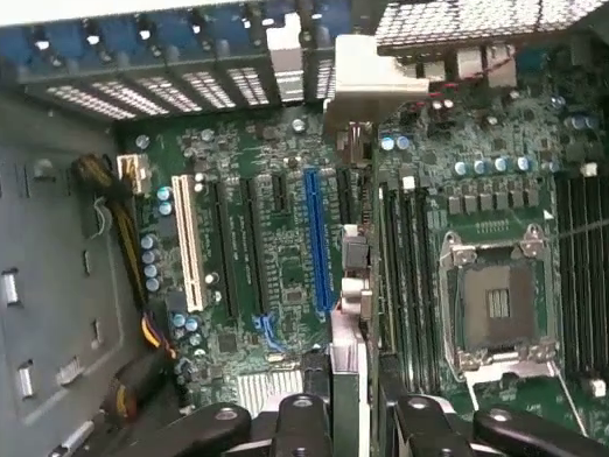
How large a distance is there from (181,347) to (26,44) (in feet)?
0.64

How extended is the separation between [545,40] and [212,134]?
208 mm

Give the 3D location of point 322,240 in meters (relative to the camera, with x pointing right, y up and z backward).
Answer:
(0.012, -0.008, -0.292)

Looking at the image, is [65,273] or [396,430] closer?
[396,430]

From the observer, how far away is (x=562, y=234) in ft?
0.96

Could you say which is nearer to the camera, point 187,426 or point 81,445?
point 187,426

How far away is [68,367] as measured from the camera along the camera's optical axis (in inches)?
8.48

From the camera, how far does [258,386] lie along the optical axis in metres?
0.30

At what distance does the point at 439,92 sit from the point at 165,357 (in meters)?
0.23

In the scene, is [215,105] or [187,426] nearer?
[187,426]

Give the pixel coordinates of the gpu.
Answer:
(349, 330)

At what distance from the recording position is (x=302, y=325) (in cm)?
29.9

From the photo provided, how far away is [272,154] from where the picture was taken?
29.2 cm

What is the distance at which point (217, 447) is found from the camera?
0.09 m

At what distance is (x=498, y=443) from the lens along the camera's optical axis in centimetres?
9.3

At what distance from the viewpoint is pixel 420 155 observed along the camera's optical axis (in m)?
0.29

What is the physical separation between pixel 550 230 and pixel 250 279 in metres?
0.20

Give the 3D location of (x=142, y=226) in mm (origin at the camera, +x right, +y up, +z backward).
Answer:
(-103, 1, -296)
